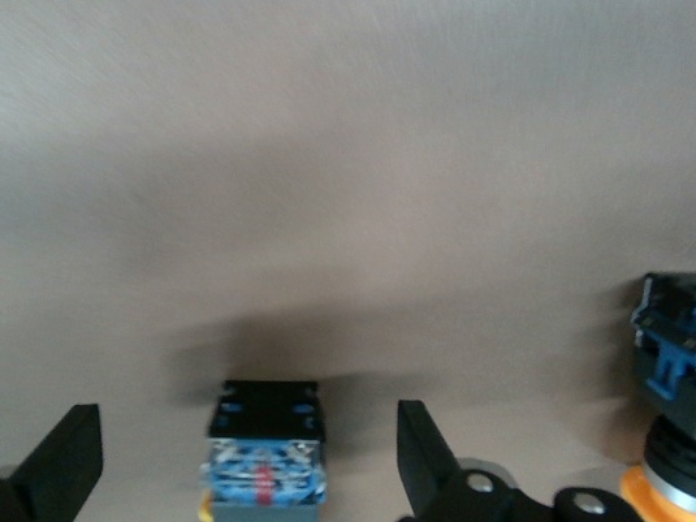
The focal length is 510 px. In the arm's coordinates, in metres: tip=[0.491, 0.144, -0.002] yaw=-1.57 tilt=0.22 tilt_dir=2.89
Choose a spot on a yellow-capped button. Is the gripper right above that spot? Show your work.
Yellow-capped button: pixel (669, 426)
Spot straight below the gripper: (252, 413)
Offset right in the picture ≈ 0.128 m
Offset up in the picture ≈ 0.003 m
Picture right, in the arm's axes = (cos(yaw), sin(yaw)) = (cos(-1.57), sin(-1.57)) = (0.001, -1.000)
Picture up, in the arm's axes = (-sin(yaw), cos(yaw)) = (1.000, 0.001)
Move = offset right × picture right + offset up × picture up = 0.128 × (0.001, -1.000) + 0.003 × (1.000, 0.001) = (0.003, -0.128) m
Target = tip + move = (0.491, 0.144) + (0.003, -0.128) = (0.494, 0.016) m
Distance to move = √(0.003² + (-0.128)²) = 0.128 m
Lined up (within 0.02 m)? 0.128 ≥ 0.02, so no
